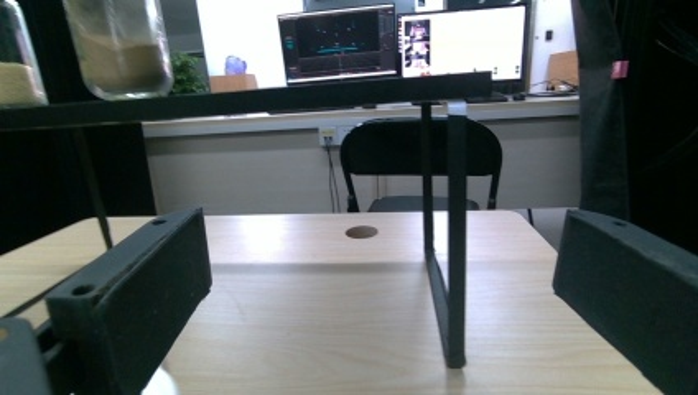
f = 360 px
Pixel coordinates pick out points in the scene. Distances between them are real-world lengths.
Query: how far away is the spot at x=48, y=28 from the spot at x=486, y=297
Reply in plain English.
Result: Best guess: 1.704 m.
Query: For this image, is the camera closer to the spot at x=152, y=127 or not, when compared with the spot at x=499, y=267? Return a boolean.
Result: False
Query: How far is the spot at x=152, y=127 from the spot at x=81, y=334? Reply in plain English.
Result: Approximately 1.880 m.
Query: Of the spot at x=486, y=311 and the spot at x=48, y=28, which lies nearer to the camera? Reply in plain English.
Result: The spot at x=486, y=311, it seems.
